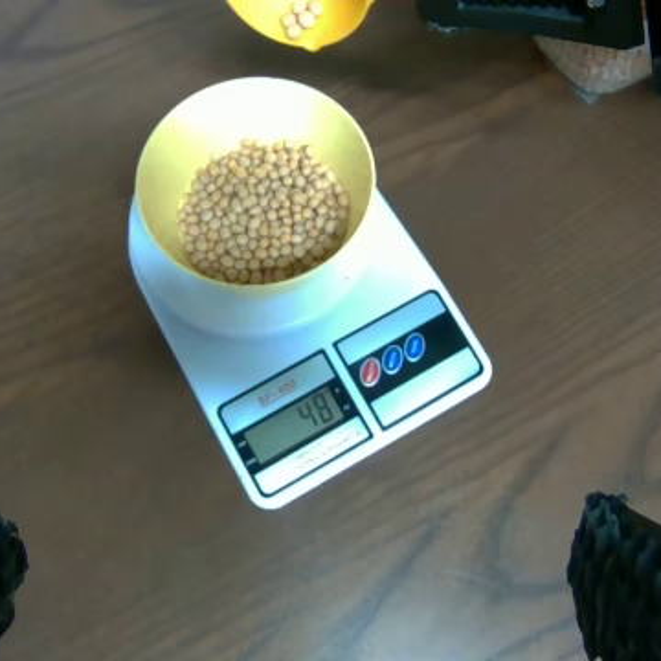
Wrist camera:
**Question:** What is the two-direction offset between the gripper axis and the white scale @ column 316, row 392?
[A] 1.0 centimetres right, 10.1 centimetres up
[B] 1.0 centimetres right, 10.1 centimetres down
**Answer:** B

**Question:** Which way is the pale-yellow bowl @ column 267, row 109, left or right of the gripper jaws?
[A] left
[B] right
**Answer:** A

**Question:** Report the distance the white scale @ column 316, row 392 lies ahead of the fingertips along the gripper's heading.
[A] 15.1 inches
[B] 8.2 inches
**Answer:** B

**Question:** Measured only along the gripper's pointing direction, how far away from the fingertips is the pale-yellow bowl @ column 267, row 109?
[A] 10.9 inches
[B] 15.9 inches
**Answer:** A

